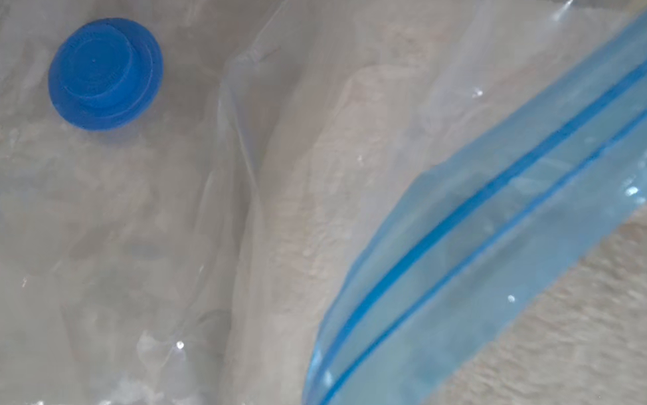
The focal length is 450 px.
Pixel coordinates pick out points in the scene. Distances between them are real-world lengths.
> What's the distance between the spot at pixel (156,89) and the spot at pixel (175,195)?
5.2 centimetres
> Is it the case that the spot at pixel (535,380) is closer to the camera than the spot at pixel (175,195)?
yes
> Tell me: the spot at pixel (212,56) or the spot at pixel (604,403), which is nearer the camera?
the spot at pixel (604,403)
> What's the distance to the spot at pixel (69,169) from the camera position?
21.9 centimetres
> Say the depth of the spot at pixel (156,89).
22.6 centimetres
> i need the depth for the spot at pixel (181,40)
23.3 centimetres
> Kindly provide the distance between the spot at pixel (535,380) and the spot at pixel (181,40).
21.3 centimetres
